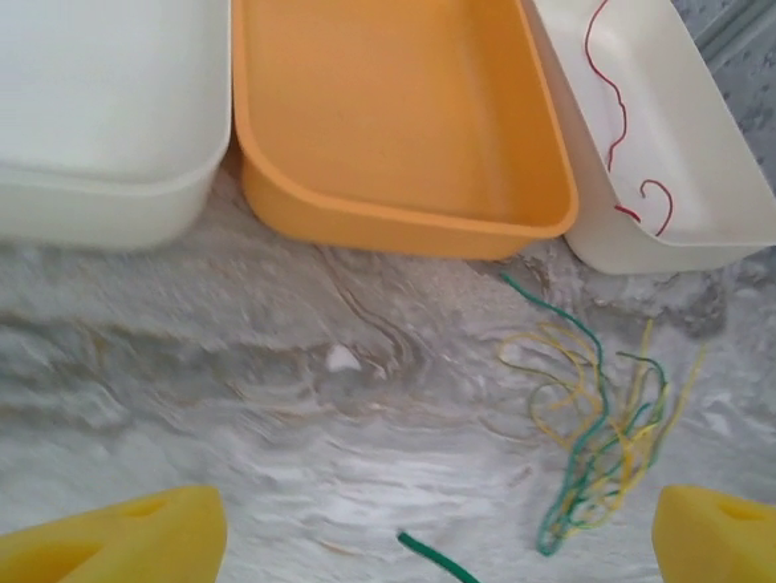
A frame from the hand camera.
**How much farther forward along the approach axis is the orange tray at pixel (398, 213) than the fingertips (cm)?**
23.6 cm

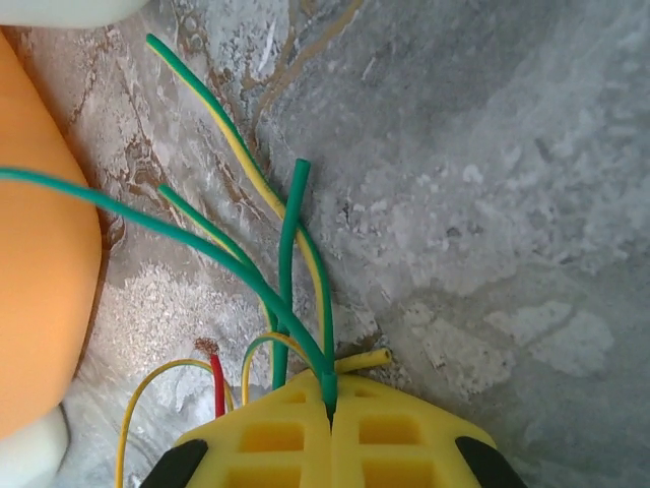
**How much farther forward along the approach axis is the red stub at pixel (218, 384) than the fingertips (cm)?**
2.7 cm

